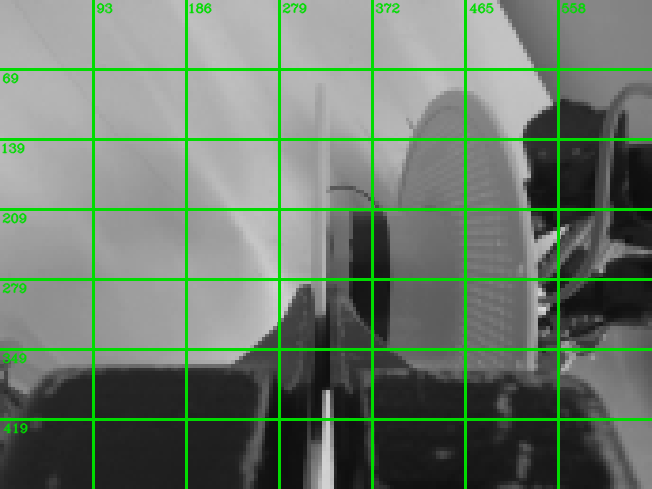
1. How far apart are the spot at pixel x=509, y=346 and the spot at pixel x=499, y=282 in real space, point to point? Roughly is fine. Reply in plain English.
It comes to 1 inch.
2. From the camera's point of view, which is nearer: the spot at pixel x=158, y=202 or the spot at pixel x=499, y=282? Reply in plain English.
The spot at pixel x=499, y=282 is closer.
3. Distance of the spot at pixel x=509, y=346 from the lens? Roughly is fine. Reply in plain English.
It's about 5 inches away.
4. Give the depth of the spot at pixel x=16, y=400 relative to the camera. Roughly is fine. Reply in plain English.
Looks like 12 inches.
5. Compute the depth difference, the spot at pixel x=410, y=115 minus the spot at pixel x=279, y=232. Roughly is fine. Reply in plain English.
Around 5 inches, I think.
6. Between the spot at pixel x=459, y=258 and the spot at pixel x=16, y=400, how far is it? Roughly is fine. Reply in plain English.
It comes to 13 inches.
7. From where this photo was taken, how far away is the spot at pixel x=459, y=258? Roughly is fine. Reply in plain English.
I'd say 7 inches.
